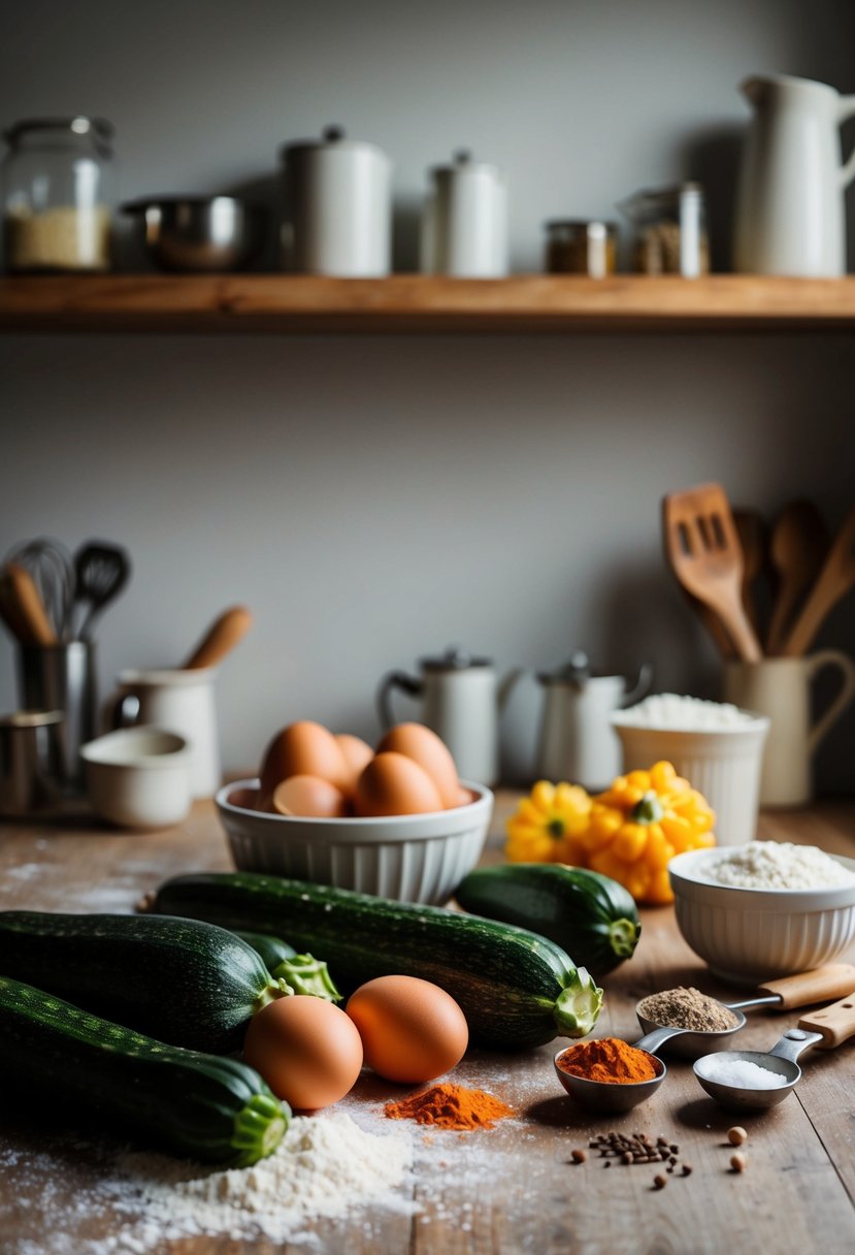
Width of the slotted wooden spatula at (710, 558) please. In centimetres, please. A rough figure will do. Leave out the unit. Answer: 5
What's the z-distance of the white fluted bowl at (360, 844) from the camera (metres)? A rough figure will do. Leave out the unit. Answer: 1.13
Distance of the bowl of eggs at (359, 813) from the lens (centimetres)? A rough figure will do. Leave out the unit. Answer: 115
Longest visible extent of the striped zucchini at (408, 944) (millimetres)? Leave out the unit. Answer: 230
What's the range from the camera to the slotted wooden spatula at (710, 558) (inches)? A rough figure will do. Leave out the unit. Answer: 58
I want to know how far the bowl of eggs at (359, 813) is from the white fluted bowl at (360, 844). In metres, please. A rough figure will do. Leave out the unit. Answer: 0.02
